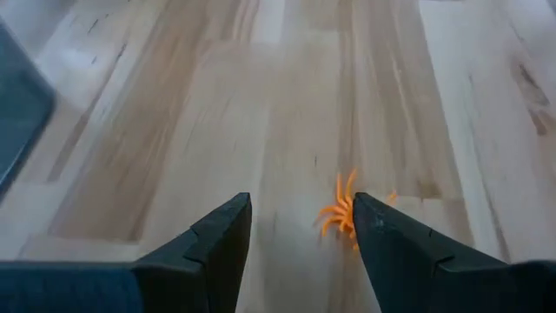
Q: Do you need to move left to be aligned with the tiny orange plastic spider-like trinket? (yes/no)
A: No
